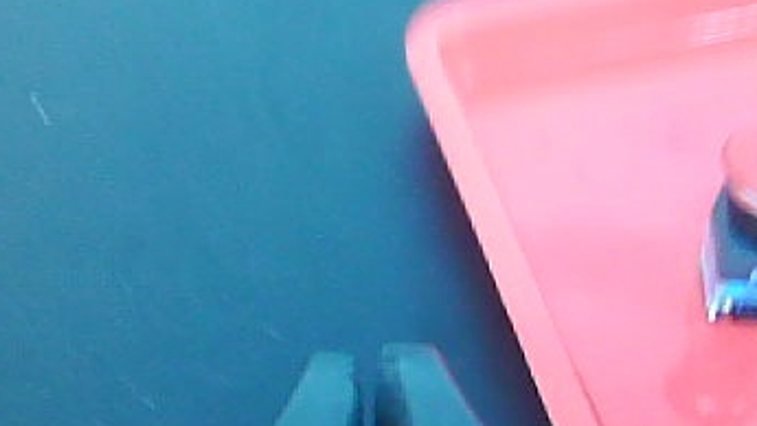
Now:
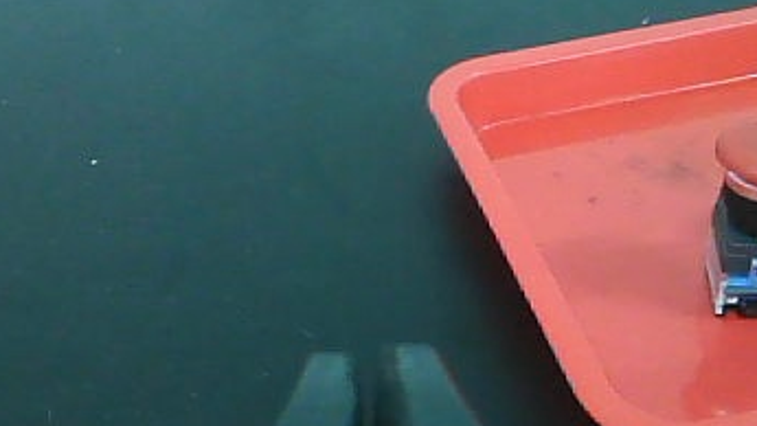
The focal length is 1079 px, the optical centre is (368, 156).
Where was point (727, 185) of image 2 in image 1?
[730, 193]
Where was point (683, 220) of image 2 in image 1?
[679, 202]
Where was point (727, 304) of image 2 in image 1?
[721, 311]
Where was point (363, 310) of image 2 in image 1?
[330, 304]
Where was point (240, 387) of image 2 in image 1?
[197, 395]
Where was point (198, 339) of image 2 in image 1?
[153, 336]
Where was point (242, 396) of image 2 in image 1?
[199, 406]
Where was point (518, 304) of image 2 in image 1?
[498, 300]
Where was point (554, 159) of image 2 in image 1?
[541, 122]
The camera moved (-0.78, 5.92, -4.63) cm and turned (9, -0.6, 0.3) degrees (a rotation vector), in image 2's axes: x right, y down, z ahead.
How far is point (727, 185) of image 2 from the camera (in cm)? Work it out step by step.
Match in image 1: (730, 193)
Lens distortion: small
Without the rotation = (730, 193) rotated by (-9, 0.6, -0.3) degrees = (750, 363)
Shift in y = 363 - 185 = 178 px
Pixels from centre = 363 - 156 = 207 px
Depth = (focal length * move down - pixels from centre * move ahead) / shift = (1079 * 5.92 - 207 * (-4.63)) / 178 = (6387.68 - (-958.41)) / 178 = 7346.09 / 178 = 41.3 cm
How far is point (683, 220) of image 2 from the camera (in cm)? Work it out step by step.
Match in image 1: (679, 202)
Lens distortion: small
Without the rotation = (679, 202) rotated by (-9, 0.6, -0.3) degrees = (698, 373)
Shift in y = 373 - 220 = 153 px
Pixels from centre = 373 - 156 = 217 px
Depth = (focal length * move down - pixels from centre * move ahead) / shift = (1079 * 5.92 - 217 * (-4.63)) / 153 = (6387.68 - (-1004.71)) / 153 = 7392.39 / 153 = 48.3 cm
